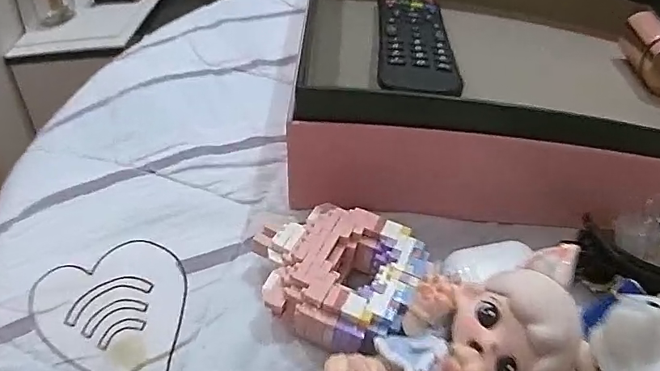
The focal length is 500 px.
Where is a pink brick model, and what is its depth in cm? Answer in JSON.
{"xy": [349, 272], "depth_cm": 18.3}
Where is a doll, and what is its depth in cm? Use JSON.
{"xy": [492, 342], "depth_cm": 13.6}
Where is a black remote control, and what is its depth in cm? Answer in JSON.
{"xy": [416, 57], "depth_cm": 26.2}
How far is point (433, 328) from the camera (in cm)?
15.3
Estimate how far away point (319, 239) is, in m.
0.179
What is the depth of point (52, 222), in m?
0.202
